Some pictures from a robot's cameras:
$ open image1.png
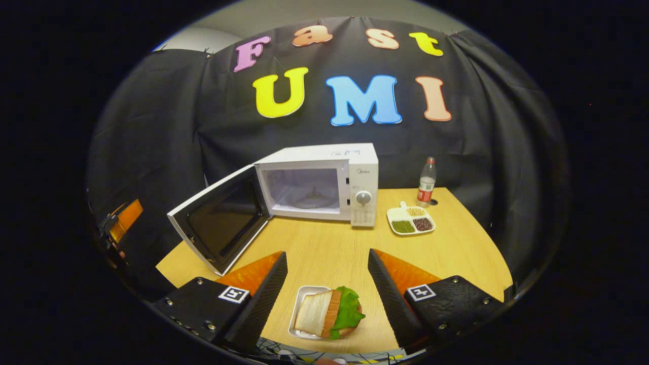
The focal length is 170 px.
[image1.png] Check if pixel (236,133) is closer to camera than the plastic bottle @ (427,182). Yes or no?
no
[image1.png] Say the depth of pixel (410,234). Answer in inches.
about 17.5 inches
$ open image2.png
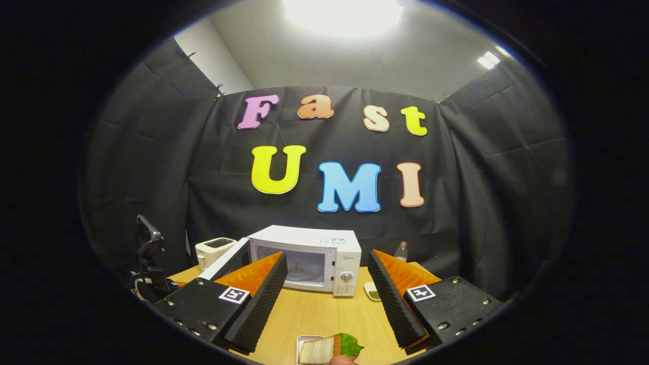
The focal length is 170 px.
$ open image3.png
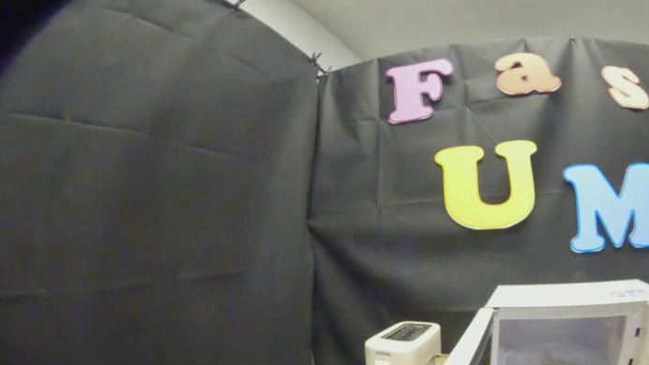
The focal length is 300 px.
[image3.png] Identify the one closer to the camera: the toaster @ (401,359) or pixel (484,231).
the toaster @ (401,359)
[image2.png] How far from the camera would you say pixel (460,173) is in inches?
about 30.1 inches
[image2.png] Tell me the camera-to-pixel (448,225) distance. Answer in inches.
about 30.5 inches
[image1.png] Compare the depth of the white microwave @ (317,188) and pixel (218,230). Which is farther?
the white microwave @ (317,188)
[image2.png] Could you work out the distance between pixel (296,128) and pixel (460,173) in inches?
about 42.3 inches
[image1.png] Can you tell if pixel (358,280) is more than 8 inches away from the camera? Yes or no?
yes
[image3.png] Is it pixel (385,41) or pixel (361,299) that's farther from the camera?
pixel (385,41)
